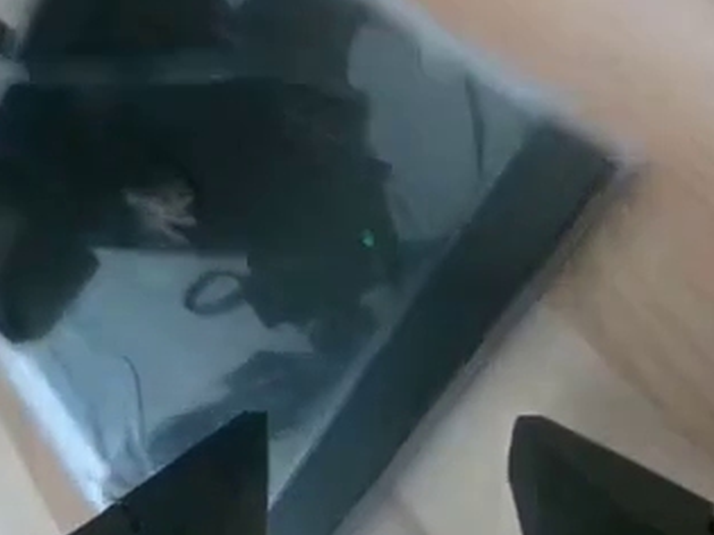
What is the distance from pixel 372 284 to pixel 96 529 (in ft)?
0.24

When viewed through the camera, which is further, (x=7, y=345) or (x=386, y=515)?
(x=7, y=345)

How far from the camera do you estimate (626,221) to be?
111 millimetres

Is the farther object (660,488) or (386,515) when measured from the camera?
(386,515)

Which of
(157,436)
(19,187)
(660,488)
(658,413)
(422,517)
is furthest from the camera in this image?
(19,187)

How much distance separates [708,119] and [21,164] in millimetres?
164

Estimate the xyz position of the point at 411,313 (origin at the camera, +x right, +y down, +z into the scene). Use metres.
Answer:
(0.009, 0.008, 0.128)

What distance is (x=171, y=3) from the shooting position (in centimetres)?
16.2

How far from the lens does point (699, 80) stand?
0.350 feet

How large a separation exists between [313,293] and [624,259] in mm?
55

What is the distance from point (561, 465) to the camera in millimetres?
87

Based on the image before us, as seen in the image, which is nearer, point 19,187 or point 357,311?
point 357,311

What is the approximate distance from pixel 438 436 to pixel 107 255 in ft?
0.30

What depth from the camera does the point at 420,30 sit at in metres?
0.13

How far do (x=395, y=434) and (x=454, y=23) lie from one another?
71 mm

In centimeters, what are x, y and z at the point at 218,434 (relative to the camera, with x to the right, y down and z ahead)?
(-1.8, 2.2, 9.5)

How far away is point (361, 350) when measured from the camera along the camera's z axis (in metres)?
0.13

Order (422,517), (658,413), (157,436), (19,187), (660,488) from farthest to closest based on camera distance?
(19,187) → (157,436) → (422,517) → (658,413) → (660,488)

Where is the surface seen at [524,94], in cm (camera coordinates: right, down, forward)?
(2.7, -2.7, 12.1)

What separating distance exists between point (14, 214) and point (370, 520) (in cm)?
12.9

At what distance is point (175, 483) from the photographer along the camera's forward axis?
0.08m

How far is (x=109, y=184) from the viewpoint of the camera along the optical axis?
0.17 m

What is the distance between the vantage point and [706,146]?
106mm
